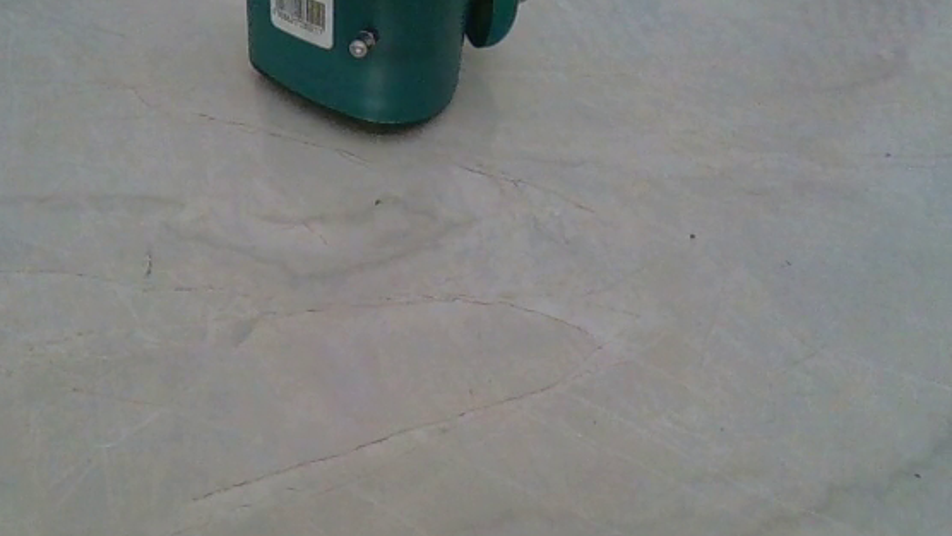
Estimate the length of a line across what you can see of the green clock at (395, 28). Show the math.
Physical size ≈ 10.1 cm
Endpoints: (249, 28), (509, 28)
Size in the image = 509 - 249 = 260 px
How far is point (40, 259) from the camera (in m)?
0.208
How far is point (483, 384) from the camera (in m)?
0.184
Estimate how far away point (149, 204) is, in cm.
22.5
